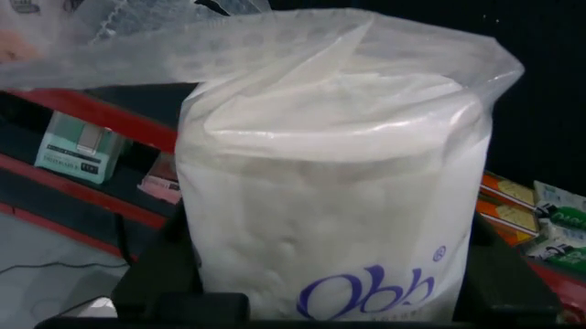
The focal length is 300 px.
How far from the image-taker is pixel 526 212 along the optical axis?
0.41 m

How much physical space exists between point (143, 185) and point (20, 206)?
709 millimetres

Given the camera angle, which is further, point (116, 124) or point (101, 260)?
point (101, 260)

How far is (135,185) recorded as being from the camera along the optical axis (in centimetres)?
80.7

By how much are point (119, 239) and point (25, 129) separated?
482mm

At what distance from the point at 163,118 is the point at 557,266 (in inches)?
23.18

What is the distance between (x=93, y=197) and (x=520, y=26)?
3.128 feet

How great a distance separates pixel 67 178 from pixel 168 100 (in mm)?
517

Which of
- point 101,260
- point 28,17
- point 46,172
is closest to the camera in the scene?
point 28,17

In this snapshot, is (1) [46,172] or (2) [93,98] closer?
(2) [93,98]

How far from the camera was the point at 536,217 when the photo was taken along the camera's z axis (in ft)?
1.34

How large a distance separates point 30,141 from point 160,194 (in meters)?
0.38

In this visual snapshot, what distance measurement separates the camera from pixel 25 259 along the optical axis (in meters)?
1.14

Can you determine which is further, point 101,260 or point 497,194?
point 101,260

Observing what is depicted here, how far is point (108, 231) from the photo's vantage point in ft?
3.74

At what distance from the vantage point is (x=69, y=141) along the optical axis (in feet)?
2.53

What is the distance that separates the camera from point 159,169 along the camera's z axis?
2.632 feet

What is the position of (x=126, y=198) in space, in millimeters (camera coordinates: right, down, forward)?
(-414, 87, 784)

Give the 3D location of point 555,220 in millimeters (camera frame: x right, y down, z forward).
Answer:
(361, 75, 413)

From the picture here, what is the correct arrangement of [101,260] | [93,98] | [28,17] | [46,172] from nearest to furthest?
[28,17]
[93,98]
[46,172]
[101,260]

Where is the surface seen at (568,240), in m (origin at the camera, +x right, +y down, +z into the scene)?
(0.354, 0.096, 0.387)

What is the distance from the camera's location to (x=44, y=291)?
3.628 ft

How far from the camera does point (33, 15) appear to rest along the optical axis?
1.133 ft
